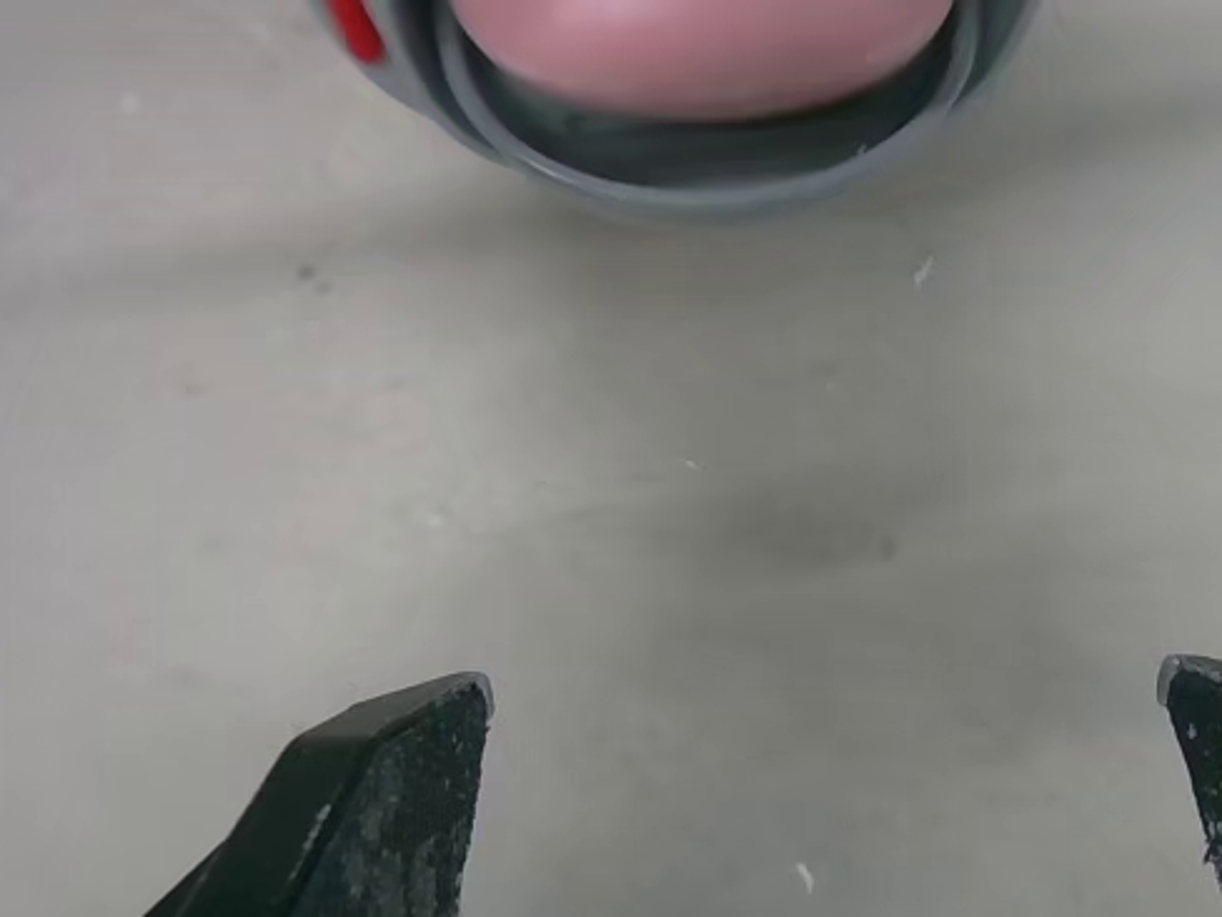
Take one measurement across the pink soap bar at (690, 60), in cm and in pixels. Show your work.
Real size ~ 3.6 cm
Opposite edges: (494, 60), (907, 60)
Size in pixels = 907 - 494 = 413 px
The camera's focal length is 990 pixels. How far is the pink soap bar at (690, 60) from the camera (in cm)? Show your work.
Depth = focal length * real size / size in pixels = 990 * 3.6 / 413 = 8.6 cm
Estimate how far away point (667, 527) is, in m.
0.136
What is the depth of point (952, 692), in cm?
13.6
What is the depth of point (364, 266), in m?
0.136
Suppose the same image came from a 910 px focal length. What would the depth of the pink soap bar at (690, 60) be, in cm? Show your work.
Depth = focal length * real size / size in pixels = 910 * 3.6 / 413 = 7.9 cm
